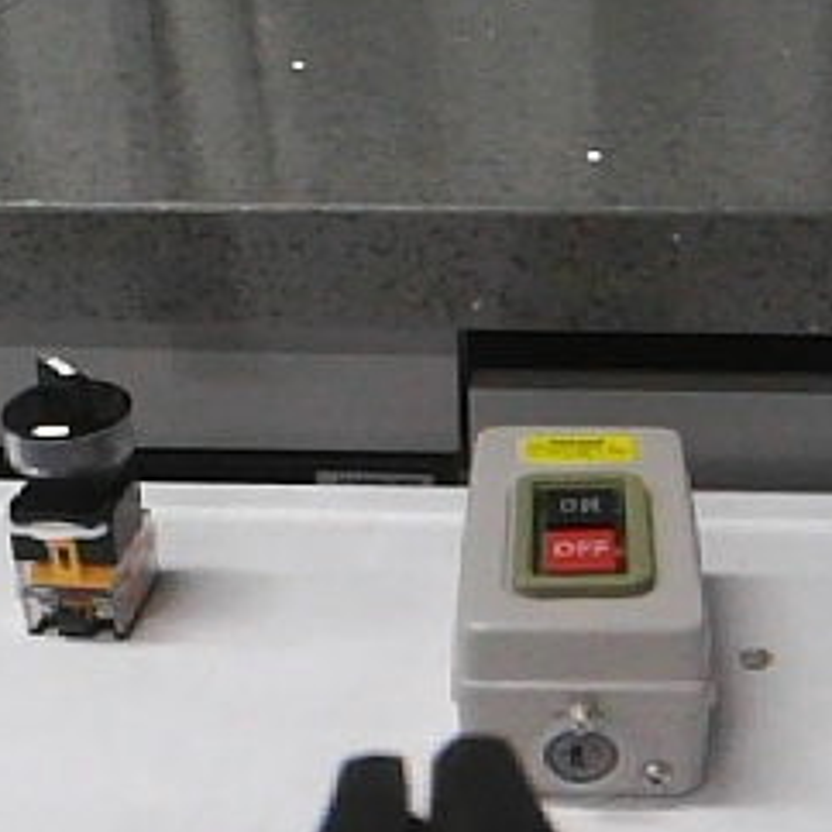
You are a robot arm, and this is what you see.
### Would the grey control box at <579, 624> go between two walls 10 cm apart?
yes

